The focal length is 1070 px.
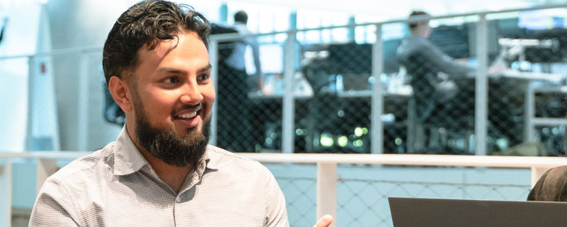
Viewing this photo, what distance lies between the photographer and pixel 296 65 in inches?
302

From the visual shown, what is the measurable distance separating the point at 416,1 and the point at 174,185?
14502mm

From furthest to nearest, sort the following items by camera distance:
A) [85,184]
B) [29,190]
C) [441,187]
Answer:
[29,190], [441,187], [85,184]

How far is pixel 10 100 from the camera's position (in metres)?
10.5

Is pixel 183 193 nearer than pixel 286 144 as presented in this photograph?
Yes

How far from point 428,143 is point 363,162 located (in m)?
3.79

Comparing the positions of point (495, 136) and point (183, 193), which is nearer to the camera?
point (183, 193)

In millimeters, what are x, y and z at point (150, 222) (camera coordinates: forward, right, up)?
(2195, -265, -218)

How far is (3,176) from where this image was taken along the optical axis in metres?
4.15

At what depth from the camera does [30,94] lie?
10376mm

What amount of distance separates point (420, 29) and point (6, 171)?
142 inches

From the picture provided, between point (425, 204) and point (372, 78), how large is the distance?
548 cm

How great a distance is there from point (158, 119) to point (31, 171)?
6992 mm

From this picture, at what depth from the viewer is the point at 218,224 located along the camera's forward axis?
224cm

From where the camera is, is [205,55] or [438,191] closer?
[205,55]

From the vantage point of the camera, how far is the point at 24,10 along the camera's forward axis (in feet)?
37.8

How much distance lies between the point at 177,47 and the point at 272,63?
215 inches

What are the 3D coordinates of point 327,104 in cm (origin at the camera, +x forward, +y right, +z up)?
(727, 30, 6)

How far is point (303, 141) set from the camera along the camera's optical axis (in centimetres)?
739

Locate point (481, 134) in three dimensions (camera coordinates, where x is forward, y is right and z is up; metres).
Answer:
(6.24, 1.16, -0.13)

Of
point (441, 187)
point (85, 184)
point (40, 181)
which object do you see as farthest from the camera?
point (441, 187)

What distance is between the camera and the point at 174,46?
7.63 ft

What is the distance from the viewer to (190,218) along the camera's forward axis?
2.25 m
